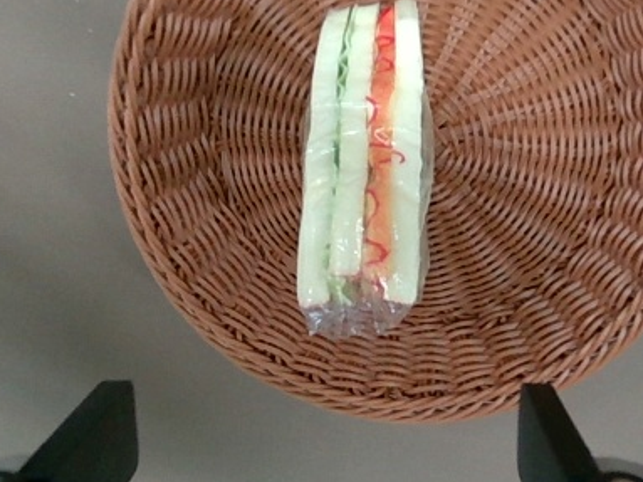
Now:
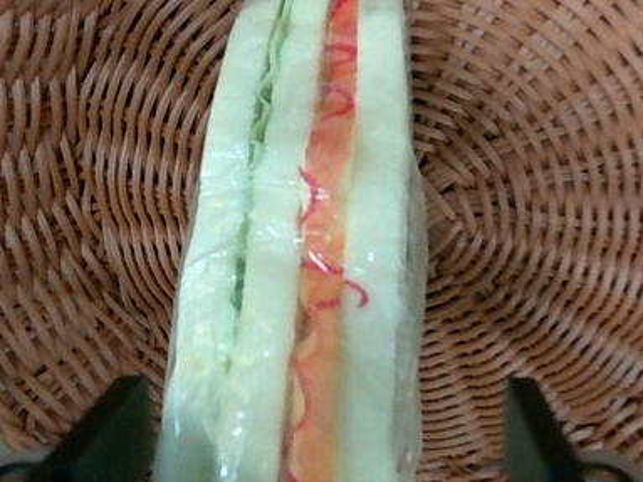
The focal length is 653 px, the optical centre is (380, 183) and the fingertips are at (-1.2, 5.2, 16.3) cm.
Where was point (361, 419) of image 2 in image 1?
[403, 216]
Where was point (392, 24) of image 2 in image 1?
[413, 24]
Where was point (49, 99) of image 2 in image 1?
[200, 72]
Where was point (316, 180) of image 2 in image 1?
[376, 101]
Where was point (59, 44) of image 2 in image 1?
[210, 38]
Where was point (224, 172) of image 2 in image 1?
[324, 100]
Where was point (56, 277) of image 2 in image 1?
[194, 186]
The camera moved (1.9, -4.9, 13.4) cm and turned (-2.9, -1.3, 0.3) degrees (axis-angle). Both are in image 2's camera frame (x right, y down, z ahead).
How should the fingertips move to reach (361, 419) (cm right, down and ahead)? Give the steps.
Match in image 1: (403, 216)
Lens distortion: small
Corrected for the turn = (403, 216) rotated by (2.9, 1.3, -0.3) degrees = (418, 183)
Shift in y = 183 - 419 = -236 px
Pixels from centre = 183 - 183 = 0 px
Depth = (focal length · move down - pixels from centre · move ahead) / shift = (653 · (-4.9) - 0 · 13.4) / (-236) = (-3199.7 - 0) / (-236) = -3199.7 / (-236) = 13.6 cm
Right of the camera = (x - centre x) · depth / focal length = (361 - 380) · 13.6 / 653 = -0.4 cm
Down from the camera = (y - centre y) · depth / focal length = (419 - 183) · 13.6 / 653 = 4.9 cm
Offset = (right, down, depth) - fingertips = (-0.4, 4.9, 13.6) - (-1.2, 5.2, 16.3) = (0.8, -0.3, -2.7) cm
Between the fingers? maybe
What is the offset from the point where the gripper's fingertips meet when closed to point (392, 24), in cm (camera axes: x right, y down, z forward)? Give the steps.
Match in image 1: (413, 24)
Lens distortion: small
Corrected for the turn = (413, 24) rotated by (2.9, 1.3, -0.3) degrees = (428, -12)
Shift in x = 428 - 392 = 36 px
Pixels from centre = 428 - 380 = 48 px
Depth = (focal length · move right - pixels from centre · move ahead) / shift = (653 · 1.9 - 48 · 13.4) / 36 = (1240.7 - 643.2) / 36 = 597.5 / 36 = 16.6 cm
Right of the camera = (x - centre x) · depth / focal length = (392 - 380) · 16.6 / 653 = 0.3 cm
Down from the camera = (y - centre y) · depth / focal length = (24 - 183) · 16.6 / 653 = -4.0 cm
Offset = (right, down, depth) - fingertips = (0.3, -4.0, 16.6) - (-1.2, 5.2, 16.3) = (1.5, -9.2, 0.3) cm
Between the fingers? no
